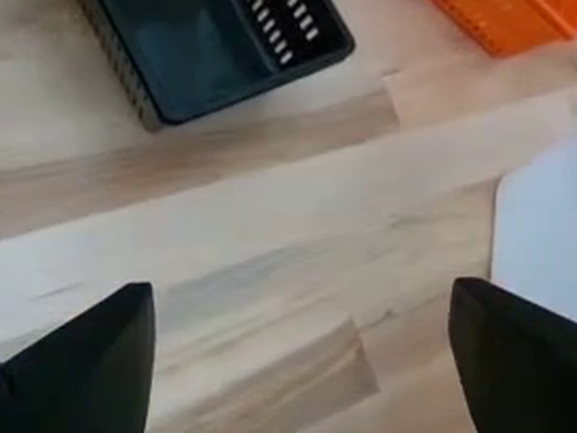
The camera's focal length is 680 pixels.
Input: From the camera's point of view, how much farther is point (394, 69) than point (36, 327)? Reply in plain English.
Output: The range offset of point (394, 69) beyond point (36, 327) is 136 millimeters.
Input: how far away is point (319, 190) from the camera in this shot
Reply in plain English.
Output: The camera depth at point (319, 190) is 383 millimeters.
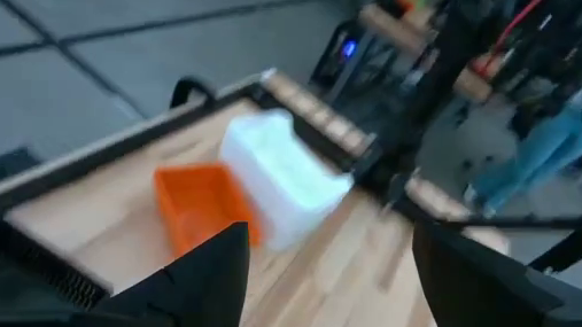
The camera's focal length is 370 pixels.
Input: From the camera's point of view, how much farther is point (501, 186) than point (113, 123)? Reply in plain English.
Output: The range offset of point (501, 186) beyond point (113, 123) is 678 millimeters.
Input: how far away is point (398, 21) from the camera in this shot
Reply in plain English.
Output: The camera depth at point (398, 21) is 2107 millimeters.
